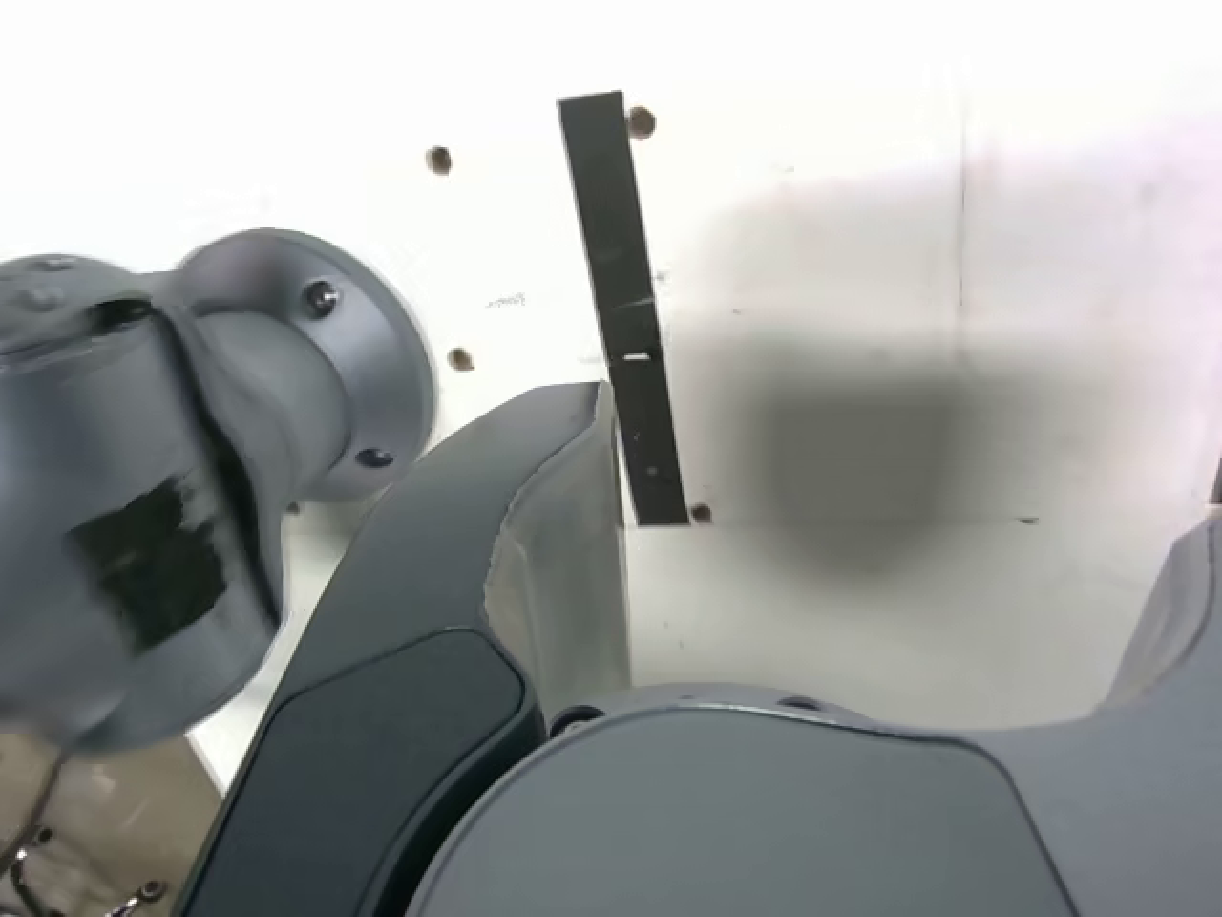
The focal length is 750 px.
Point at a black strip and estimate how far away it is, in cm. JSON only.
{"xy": [592, 119], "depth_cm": 21.8}
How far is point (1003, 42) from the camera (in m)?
0.189
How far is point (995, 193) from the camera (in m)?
0.206
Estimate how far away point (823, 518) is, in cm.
26.9
